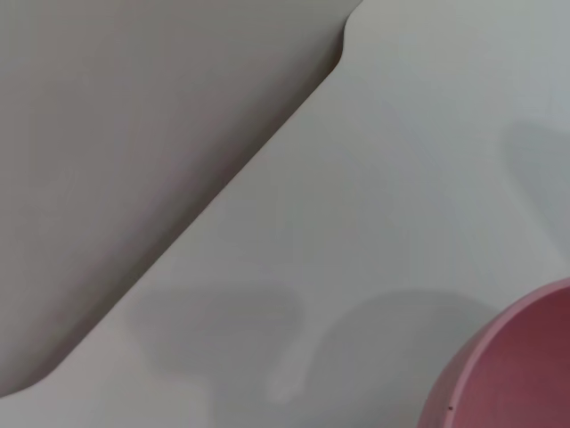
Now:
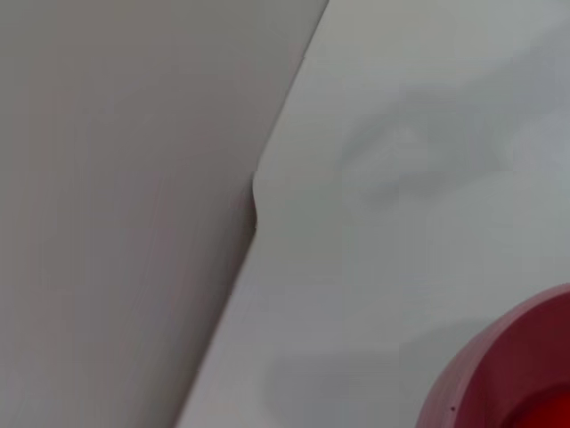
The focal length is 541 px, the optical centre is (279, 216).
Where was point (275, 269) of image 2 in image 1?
[347, 105]
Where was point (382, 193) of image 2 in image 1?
[468, 73]
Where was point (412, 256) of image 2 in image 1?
[480, 132]
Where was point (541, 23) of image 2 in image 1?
out of view
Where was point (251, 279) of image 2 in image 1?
[322, 106]
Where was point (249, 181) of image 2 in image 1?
[342, 24]
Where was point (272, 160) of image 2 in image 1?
[370, 13]
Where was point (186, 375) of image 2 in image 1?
[228, 172]
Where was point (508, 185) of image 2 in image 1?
out of view
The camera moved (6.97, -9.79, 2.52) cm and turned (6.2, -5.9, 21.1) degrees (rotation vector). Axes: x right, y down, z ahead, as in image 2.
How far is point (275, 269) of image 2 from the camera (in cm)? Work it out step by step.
Same point in image 1: (347, 105)
Lens distortion: small
With the camera's turn undone = (347, 105) rotated by (-6.2, 5.9, -21.1) degrees = (367, 136)
Shift in y = 136 - 269 = -133 px
Pixels from centre = 136 - 216 = -80 px
Depth = (focal length · move down - pixels from centre · move ahead) / shift = (541 · (-9.79) - (-80) · 2.52) / (-133) = (-5296.39 - (-201.6)) / (-133) = -5094.79 / (-133) = 38.3 cm
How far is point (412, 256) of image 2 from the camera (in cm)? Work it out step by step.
Same point in image 1: (480, 132)
Lens distortion: small
With the camera's turn undone = (480, 132) rotated by (-6.2, 5.9, -21.1) degrees = (506, 109)
Shift in y = 109 - 256 = -147 px
Pixels from centre = 109 - 216 = -107 px
Depth = (focal length · move down - pixels from centre · move ahead) / shift = (541 · (-9.79) - (-107) · 2.52) / (-147) = (-5296.39 - (-269.64)) / (-147) = -5026.75 / (-147) = 34.2 cm
